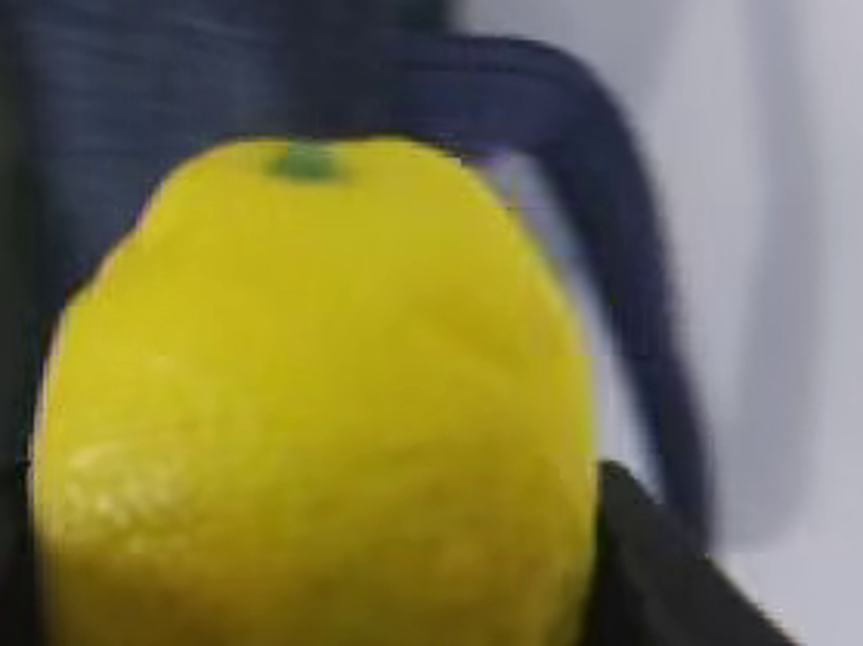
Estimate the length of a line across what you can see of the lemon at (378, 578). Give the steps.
Physical span ≈ 3.6 cm
Opposite edges: (41, 578), (589, 578)
Span in pixels = 589 − 41 = 548 px
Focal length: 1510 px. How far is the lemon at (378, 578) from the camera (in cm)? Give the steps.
Depth = focal length × physical span ÷ span in pixels = 1510 × 3.6 ÷ 548 = 9.9 cm
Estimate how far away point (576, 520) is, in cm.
10.3
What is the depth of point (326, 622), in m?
0.098
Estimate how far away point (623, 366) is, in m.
0.282
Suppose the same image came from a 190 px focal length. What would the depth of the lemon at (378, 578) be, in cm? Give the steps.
Depth = focal length × physical span ÷ span in pixels = 190 × 3.6 ÷ 548 = 1.2 cm
